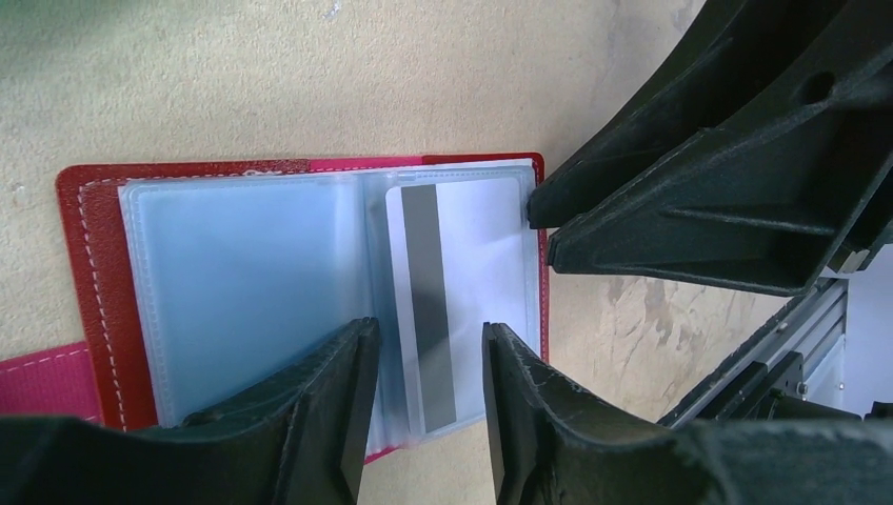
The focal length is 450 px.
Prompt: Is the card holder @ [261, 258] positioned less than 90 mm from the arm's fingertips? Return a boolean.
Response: true

